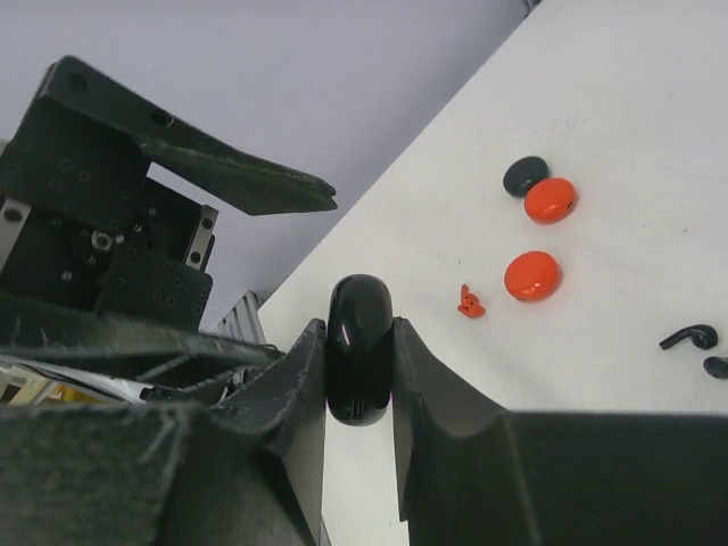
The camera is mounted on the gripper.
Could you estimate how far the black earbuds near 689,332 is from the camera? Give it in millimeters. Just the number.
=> 289
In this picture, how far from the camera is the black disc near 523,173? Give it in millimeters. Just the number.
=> 472
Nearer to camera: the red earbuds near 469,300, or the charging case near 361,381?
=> charging case
